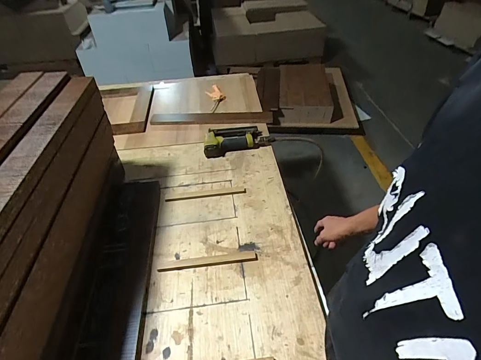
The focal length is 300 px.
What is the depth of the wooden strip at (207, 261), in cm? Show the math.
Edges: (157, 267), (257, 254)
True span ~ 24.0 cm
Span in the image = sqrt((257 - 157)**2 + (267 - 254)**2) = 101 px
Distance from the camera = focal length * true span / span in the image = 300 * 24.0 / 101 = 71.3 cm
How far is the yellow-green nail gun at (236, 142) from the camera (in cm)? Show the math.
Edges: (203, 144), (269, 139)
True span ~ 24.4 cm
Span in the image = sqrt((269 - 203)**2 + (144 - 139)**2) = 66 px
Distance from the camera = focal length * true span / span in the image = 300 * 24.4 / 66 = 110.9 cm
